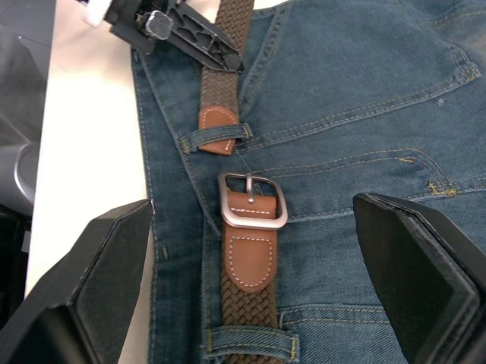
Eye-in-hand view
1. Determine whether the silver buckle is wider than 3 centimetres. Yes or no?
yes
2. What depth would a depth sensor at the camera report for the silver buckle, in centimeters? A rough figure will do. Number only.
17
